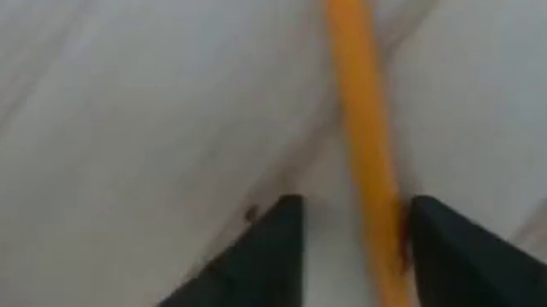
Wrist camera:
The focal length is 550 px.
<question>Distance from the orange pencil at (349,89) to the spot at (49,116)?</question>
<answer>approx 5.2 cm</answer>
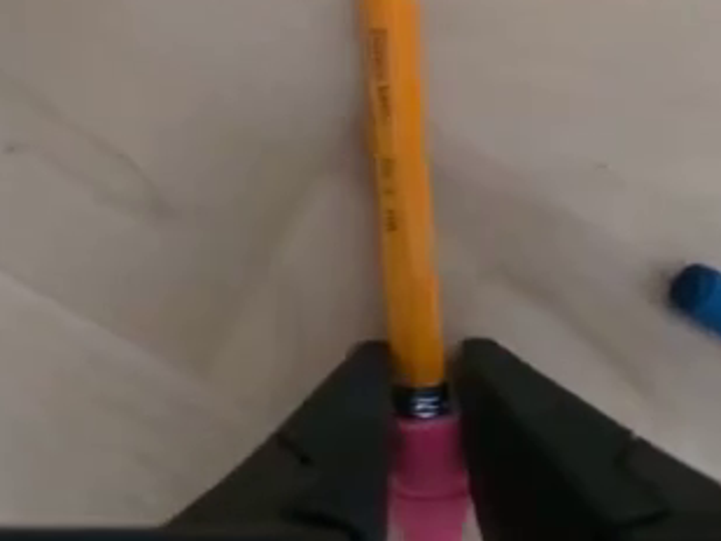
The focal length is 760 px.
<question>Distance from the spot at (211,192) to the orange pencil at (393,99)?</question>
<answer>approx 2.5 cm</answer>
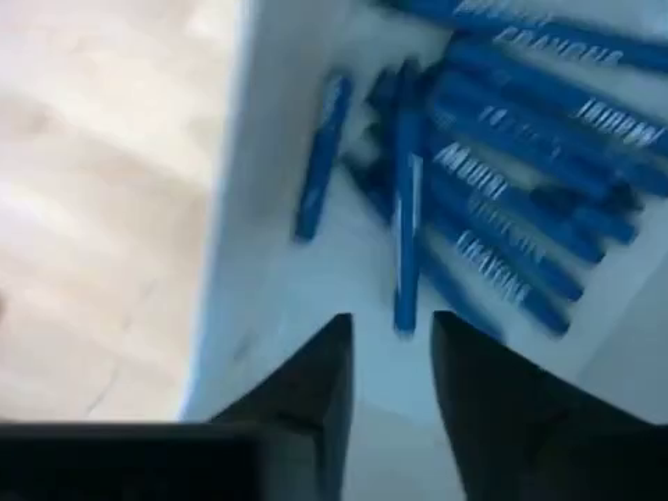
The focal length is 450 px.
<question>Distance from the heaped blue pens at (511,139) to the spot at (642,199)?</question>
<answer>approx 4.6 cm</answer>
